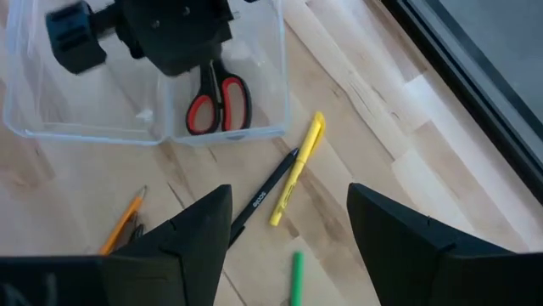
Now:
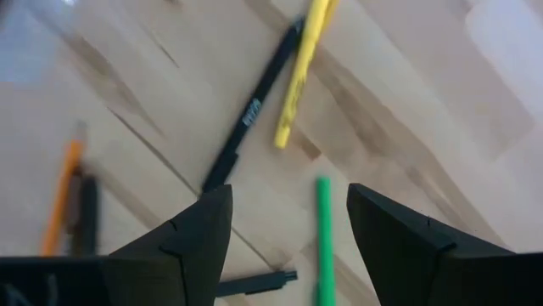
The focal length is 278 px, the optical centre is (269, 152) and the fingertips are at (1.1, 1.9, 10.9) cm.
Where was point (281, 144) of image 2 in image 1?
[274, 223]
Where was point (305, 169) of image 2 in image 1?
[288, 244]
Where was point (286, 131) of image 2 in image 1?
[279, 215]
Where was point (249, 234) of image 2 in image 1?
[241, 288]
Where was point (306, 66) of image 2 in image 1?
[296, 177]
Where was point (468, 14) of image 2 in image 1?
[393, 163]
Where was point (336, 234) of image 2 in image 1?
[304, 297]
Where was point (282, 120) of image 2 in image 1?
[277, 207]
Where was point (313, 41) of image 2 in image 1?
[303, 162]
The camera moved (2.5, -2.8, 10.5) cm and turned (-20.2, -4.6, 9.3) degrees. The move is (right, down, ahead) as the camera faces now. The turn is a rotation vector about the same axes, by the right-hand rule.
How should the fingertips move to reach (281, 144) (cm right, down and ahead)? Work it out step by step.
In image 1: (274, 223)
Lens distortion: small
Without the rotation = (274, 223) rotated by (20.2, 4.6, -9.3) degrees = (299, 120)
Disparity in y = 120 - 144 = -24 px
Pixels from centre = 120 - 152 = -32 px
Depth = (focal length · move down - pixels from centre · move ahead) / disparity = (278 · (-2.8) - (-32) · 10.5) / (-24) = (-778.4 - (-336)) / (-24) = -442.4 / (-24) = 18.4 cm
Right of the camera = (x - centre x) · depth / focal length = (281 - 269) · 18.4 / 278 = 0.8 cm
Down from the camera = (y - centre y) · depth / focal length = (144 - 152) · 18.4 / 278 = -0.5 cm
From the fingertips = (right, down, depth) - fingertips = (0.8, -0.5, 18.4) - (1.1, 1.9, 10.9) = (-0.3, -2.4, 7.5) cm
Between the fingers? no
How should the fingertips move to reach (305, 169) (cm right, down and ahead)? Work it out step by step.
In image 1: (288, 244)
Lens distortion: small
Without the rotation = (288, 244) rotated by (20.2, 4.6, -9.3) degrees = (316, 138)
Disparity in y = 138 - 169 = -31 px
Pixels from centre = 138 - 152 = -14 px
Depth = (focal length · move down - pixels from centre · move ahead) / disparity = (278 · (-2.8) - (-14) · 10.5) / (-31) = (-778.4 - (-147)) / (-31) = -631.4 / (-31) = 20.4 cm
Right of the camera = (x - centre x) · depth / focal length = (305 - 269) · 20.4 / 278 = 2.6 cm
Down from the camera = (y - centre y) · depth / focal length = (169 - 152) · 20.4 / 278 = 1.2 cm
From the fingertips = (right, down, depth) - fingertips = (2.6, 1.2, 20.4) - (1.1, 1.9, 10.9) = (1.5, -0.7, 9.5) cm
Between the fingers? no
